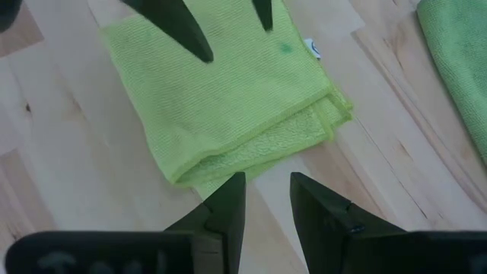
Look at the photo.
In the wrist view, the vertical jog that puts the tool tip in line with the small white tag is 0.06 m up.
Lining my fingers up with the small white tag takes a sideways move of 0.05 m to the right.
The forward distance from the fingertips along the tool axis to the small white tag is 0.14 m.
Getting the TCP in line with the green towel at (452, 18) takes 0.19 m to the right and 0.08 m up.
